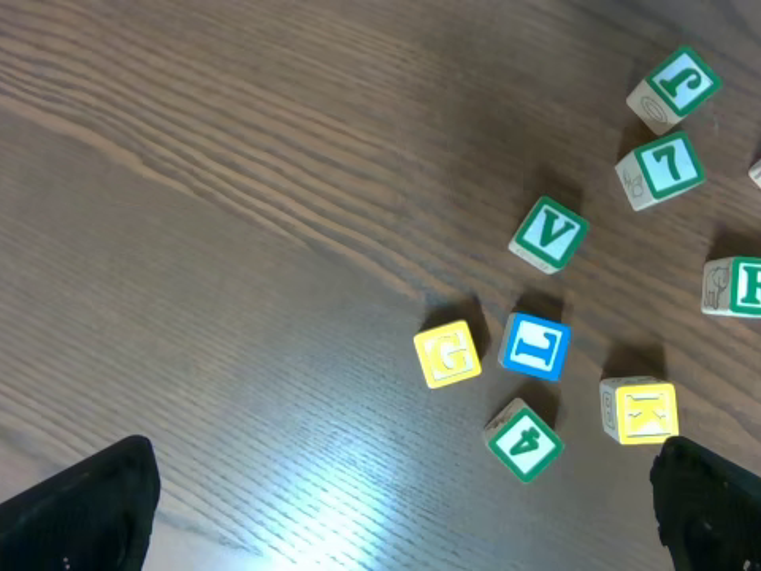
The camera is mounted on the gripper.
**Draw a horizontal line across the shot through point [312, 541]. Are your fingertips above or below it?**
Above.

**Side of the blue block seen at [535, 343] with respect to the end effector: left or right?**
Right.

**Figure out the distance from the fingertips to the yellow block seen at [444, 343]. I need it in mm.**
Approximately 182 mm.

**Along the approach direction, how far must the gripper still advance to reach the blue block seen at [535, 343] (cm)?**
Approximately 16 cm.

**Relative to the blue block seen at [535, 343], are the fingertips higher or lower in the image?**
Lower.

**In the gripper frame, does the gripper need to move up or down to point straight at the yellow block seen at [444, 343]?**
Down.

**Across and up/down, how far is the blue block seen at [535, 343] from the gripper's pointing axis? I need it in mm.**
Right: 72 mm, down: 74 mm.

